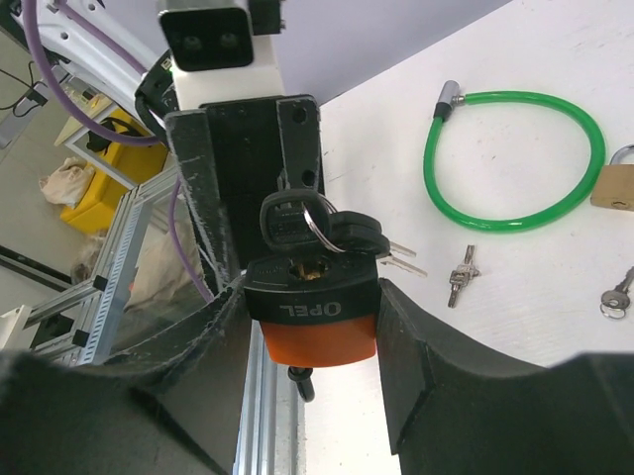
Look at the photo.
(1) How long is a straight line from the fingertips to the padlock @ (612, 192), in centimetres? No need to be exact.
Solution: 34 centimetres.
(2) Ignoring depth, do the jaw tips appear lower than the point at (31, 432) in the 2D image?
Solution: No.
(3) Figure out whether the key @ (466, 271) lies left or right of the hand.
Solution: For the key @ (466, 271), it's right.
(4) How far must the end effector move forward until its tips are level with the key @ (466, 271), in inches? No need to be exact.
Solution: 6 inches more.
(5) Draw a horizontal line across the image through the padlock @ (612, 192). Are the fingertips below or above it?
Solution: In the image, the fingertips are below the padlock @ (612, 192).
